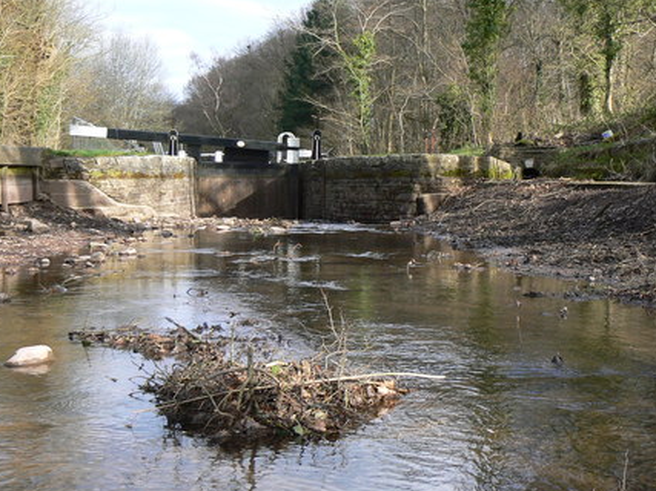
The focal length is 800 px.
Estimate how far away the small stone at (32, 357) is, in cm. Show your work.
Opposite edges: (4, 362), (53, 355)
Actual size ≈ 34.5 cm
Apparent size = √((53 − 4)² + (362 − 355)²) = 49 px
Distance from the camera = focal length × actual size ÷ apparent size = 800 × 34.5 ÷ 49 = 563.3 cm
